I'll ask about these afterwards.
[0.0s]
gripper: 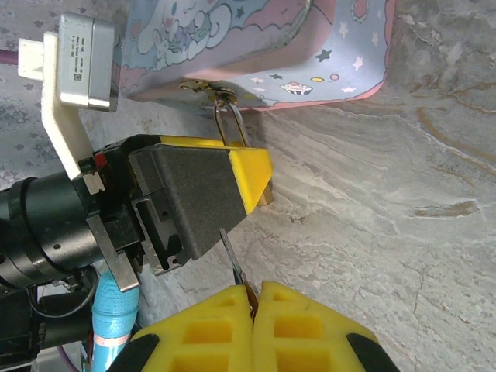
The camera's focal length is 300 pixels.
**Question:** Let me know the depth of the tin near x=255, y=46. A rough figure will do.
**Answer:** 12 cm

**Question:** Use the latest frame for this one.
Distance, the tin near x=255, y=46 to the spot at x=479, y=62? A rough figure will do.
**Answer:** 10 cm

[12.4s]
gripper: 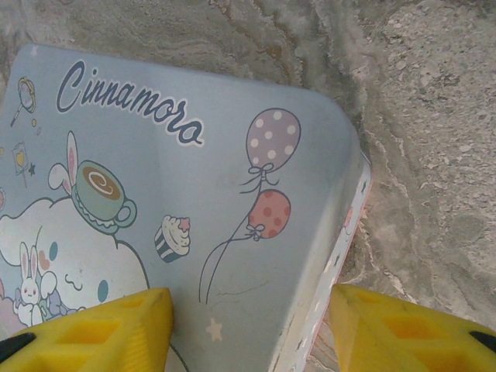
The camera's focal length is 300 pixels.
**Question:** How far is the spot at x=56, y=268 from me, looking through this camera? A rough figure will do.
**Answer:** 12 cm

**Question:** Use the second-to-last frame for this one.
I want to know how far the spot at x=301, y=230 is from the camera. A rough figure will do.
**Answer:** 19 cm

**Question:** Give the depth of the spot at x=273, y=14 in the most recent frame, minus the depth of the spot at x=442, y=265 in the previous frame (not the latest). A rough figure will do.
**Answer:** 4 cm

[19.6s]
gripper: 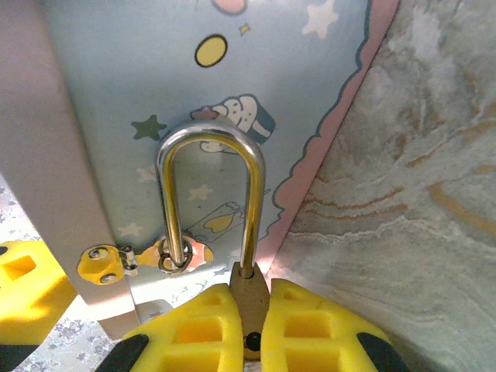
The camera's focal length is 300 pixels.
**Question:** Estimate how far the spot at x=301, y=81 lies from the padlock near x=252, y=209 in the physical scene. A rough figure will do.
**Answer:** 3 cm

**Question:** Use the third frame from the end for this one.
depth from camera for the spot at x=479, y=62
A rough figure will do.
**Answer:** 13 cm

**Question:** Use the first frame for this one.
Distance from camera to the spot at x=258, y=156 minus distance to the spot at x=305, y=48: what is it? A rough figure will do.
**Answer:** 6 cm

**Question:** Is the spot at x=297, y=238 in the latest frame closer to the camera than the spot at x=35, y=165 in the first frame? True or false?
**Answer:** true

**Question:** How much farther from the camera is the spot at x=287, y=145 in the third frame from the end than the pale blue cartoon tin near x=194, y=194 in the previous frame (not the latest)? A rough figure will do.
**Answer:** 11 cm

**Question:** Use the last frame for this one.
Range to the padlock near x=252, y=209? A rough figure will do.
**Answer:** 8 cm

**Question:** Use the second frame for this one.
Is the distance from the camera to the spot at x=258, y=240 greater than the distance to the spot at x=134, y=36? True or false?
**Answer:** false

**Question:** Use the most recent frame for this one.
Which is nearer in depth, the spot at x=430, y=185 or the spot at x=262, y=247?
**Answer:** the spot at x=430, y=185

